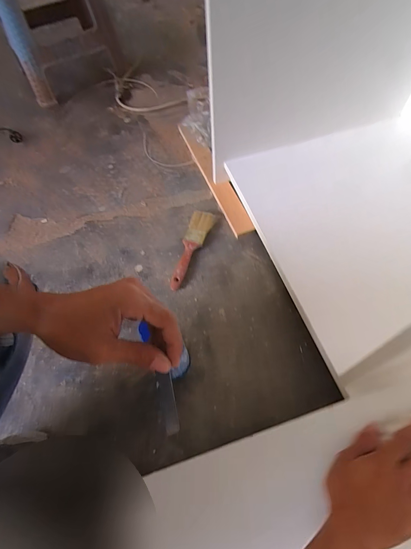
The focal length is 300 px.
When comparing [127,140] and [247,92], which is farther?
[127,140]

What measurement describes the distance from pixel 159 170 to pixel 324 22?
0.551 metres

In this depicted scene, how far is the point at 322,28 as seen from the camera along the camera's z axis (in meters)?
0.428

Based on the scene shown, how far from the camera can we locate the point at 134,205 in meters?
0.812

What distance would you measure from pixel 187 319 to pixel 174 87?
0.849 meters

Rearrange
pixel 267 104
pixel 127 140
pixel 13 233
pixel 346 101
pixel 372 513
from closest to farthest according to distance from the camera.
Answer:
pixel 372 513
pixel 267 104
pixel 346 101
pixel 13 233
pixel 127 140

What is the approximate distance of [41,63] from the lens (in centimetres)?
100.5

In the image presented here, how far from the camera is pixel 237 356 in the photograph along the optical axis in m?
0.601

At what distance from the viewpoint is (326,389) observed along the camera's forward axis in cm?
54.0

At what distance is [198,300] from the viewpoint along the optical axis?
658 millimetres

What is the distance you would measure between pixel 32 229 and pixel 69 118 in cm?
53.0

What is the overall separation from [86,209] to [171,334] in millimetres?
641

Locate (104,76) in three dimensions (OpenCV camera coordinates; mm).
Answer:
(-360, -706, 1085)

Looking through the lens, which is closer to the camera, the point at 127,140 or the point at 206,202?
the point at 206,202

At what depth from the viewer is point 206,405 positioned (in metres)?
0.556

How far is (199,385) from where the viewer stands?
0.573m

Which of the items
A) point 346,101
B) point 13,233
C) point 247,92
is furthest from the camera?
point 13,233

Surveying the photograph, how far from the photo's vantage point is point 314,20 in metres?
0.397

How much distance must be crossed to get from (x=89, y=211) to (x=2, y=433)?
0.525 metres

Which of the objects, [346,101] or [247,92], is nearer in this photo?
[247,92]

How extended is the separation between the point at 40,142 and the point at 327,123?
2.744ft

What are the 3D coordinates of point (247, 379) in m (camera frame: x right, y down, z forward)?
(0.078, 0.198, 0.574)

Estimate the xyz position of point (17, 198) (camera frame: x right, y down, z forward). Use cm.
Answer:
(-52.4, -21.2, 84.7)
